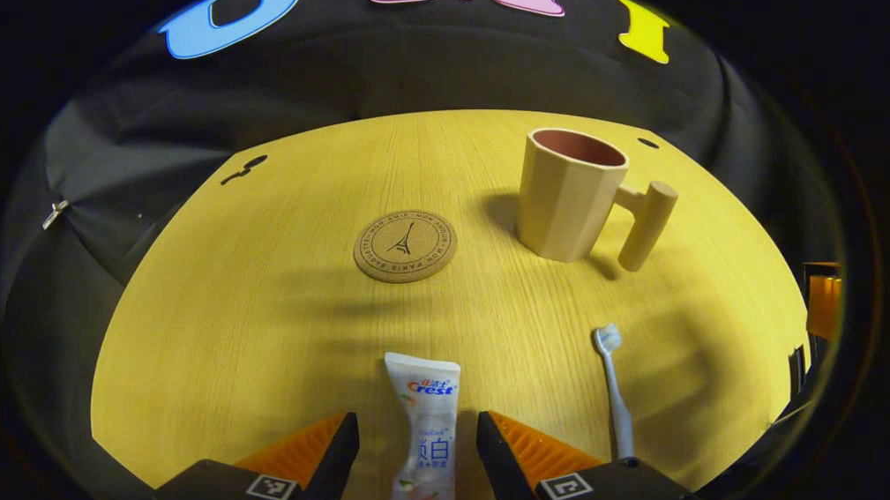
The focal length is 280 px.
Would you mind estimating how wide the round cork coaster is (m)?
Looks like 0.086 m.

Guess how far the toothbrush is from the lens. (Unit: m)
I'd say 0.150 m.

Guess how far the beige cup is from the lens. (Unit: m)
Around 0.131 m.

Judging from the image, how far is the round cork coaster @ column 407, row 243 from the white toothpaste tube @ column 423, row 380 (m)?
I get 0.135 m.

